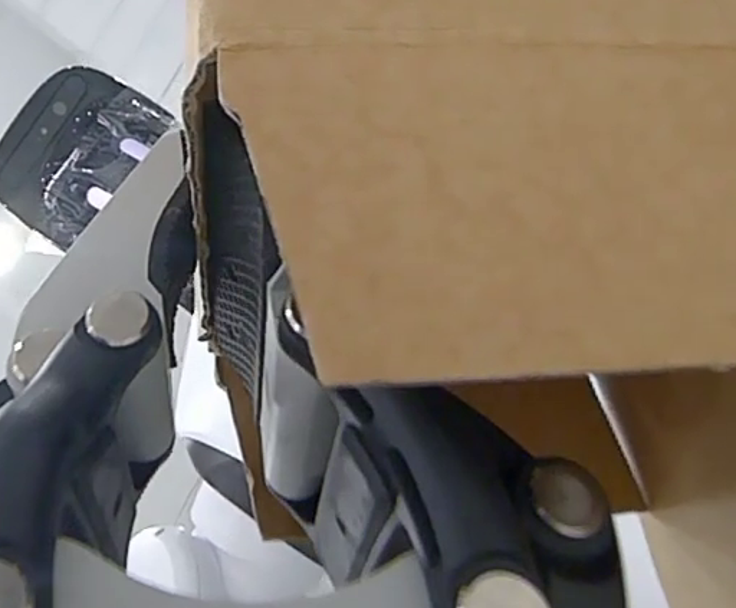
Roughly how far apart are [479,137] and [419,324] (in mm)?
24

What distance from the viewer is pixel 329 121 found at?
78 millimetres

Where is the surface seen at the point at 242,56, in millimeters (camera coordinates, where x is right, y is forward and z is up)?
(-16, 79, 29)

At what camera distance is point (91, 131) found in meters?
0.519

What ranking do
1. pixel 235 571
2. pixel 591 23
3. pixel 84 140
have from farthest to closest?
pixel 84 140, pixel 235 571, pixel 591 23

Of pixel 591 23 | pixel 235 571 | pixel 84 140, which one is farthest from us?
pixel 84 140

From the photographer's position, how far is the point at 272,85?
0.257ft

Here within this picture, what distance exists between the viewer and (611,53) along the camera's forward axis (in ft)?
0.291

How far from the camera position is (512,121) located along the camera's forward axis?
0.082 m

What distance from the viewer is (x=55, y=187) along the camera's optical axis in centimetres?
51.8

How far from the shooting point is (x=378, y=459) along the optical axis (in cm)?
8.1

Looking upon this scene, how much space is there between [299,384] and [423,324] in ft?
0.069

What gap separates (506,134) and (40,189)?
1.715ft

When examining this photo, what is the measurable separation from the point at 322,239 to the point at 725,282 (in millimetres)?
43

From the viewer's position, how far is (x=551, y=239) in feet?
0.252

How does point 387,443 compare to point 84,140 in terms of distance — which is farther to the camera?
point 84,140

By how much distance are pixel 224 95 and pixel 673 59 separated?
0.058m

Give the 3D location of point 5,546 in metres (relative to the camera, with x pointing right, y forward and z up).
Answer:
(-0.033, 0.063, -0.022)

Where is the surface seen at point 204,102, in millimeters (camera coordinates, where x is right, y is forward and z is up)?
(-21, 83, 25)

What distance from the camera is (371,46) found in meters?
0.083

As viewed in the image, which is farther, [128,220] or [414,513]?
[128,220]

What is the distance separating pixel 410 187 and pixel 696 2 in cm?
5.4

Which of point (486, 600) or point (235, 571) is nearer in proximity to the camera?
point (486, 600)
